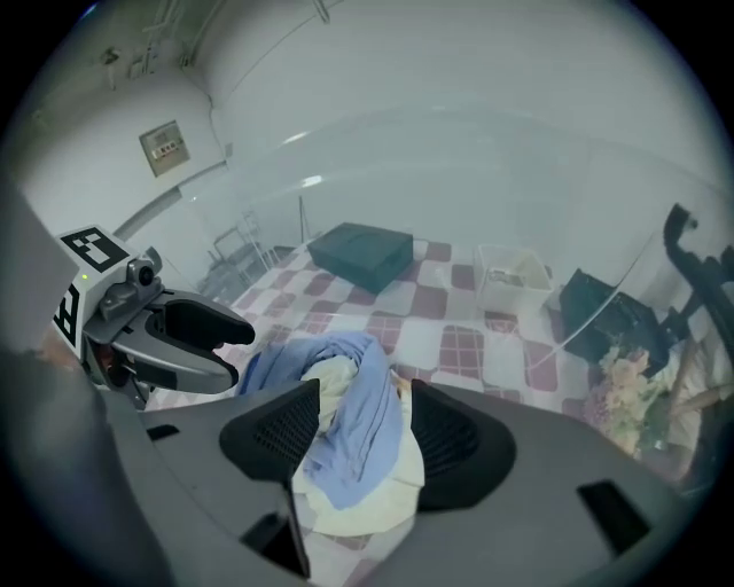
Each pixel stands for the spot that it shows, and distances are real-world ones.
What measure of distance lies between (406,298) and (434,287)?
0.068m

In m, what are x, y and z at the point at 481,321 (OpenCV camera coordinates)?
(0.207, 0.043, 0.276)

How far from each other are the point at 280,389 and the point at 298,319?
31.4 cm

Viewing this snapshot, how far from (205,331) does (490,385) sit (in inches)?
14.51

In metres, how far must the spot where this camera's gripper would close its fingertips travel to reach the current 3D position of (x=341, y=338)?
0.159

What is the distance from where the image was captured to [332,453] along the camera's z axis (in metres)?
0.138

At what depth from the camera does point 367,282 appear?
0.375m

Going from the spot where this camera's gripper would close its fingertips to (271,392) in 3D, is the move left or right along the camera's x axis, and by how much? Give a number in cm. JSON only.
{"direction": "left", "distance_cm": 3.4}

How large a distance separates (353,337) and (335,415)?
0.120 m

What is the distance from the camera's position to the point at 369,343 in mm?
245

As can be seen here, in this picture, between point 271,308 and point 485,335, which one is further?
point 271,308

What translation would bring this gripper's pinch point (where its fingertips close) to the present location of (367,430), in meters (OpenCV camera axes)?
(0.009, 0.078, 0.040)

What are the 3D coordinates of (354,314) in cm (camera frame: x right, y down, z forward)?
(-2.1, 3.5, 34.5)

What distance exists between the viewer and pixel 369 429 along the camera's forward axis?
0.147m

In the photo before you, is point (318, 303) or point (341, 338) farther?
point (318, 303)

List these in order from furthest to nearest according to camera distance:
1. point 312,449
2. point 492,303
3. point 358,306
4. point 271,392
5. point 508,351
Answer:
point 358,306, point 492,303, point 508,351, point 312,449, point 271,392

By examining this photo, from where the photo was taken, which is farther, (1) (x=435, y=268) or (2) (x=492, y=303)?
(1) (x=435, y=268)

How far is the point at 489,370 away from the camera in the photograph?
0.712ft

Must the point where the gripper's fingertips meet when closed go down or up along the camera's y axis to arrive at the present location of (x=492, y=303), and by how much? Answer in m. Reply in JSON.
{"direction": "up", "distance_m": 0.042}

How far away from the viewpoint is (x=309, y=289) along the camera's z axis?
431 mm

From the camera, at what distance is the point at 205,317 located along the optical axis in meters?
0.144

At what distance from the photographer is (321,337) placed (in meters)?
0.265

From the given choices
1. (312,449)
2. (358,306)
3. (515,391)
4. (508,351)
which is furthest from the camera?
(358,306)

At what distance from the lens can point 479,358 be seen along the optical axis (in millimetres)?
233

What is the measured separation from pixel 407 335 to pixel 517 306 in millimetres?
214

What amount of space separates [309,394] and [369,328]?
23.6 centimetres

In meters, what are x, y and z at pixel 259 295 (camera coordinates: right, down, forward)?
(-0.307, -0.006, 0.460)
